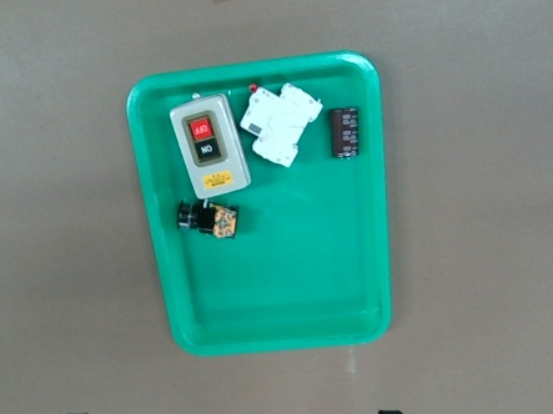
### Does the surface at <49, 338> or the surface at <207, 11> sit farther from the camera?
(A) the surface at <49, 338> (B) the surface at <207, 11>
A

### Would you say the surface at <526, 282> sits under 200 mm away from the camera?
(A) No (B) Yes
A

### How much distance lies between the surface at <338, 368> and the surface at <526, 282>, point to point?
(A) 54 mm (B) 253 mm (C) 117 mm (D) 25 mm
B

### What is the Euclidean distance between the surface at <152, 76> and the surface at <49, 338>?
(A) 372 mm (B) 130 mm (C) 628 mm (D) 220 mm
A

